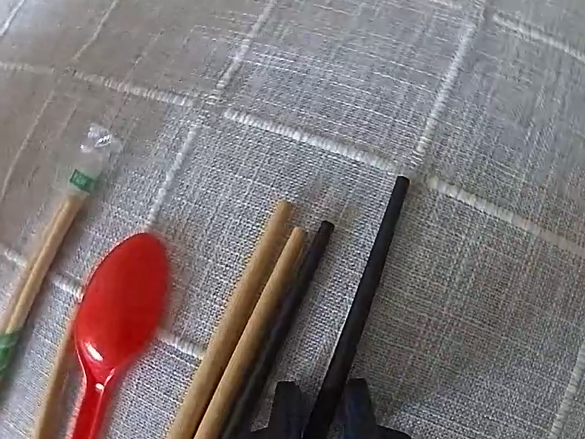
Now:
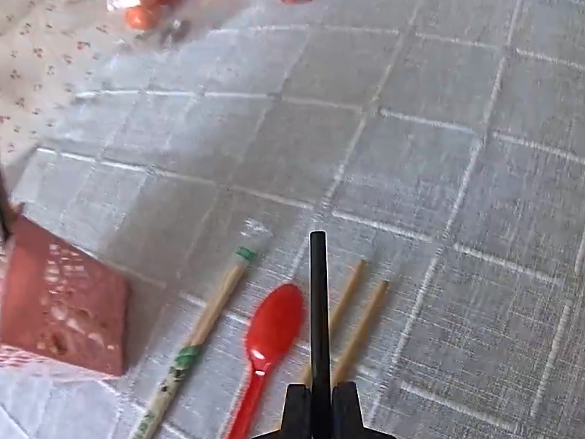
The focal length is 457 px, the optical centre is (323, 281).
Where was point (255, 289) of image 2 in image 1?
[95, 240]
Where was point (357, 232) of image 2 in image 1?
[264, 147]
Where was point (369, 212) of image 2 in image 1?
[286, 115]
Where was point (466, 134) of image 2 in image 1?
[450, 10]
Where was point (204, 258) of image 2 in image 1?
[27, 188]
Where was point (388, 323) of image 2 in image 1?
[314, 308]
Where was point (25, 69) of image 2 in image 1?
out of view
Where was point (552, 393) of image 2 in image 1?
[572, 431]
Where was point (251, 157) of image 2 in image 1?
[110, 30]
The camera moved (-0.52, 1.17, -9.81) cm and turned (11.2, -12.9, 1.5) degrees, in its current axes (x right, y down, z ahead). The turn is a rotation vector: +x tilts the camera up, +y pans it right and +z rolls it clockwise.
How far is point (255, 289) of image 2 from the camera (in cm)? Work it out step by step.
Same point in image 1: (95, 240)
Lens distortion: too large to triangulate
Depth by eye: about 24.9 cm
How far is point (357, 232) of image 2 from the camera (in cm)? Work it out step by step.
Same point in image 1: (264, 147)
Lens distortion: small
Without the rotation = (264, 147) rotated by (-11.2, 12.9, -1.5) degrees = (366, 241)
Disparity in x = 366 - 357 = 9 px, too small to triangulate
Depth by eye: about 24.1 cm
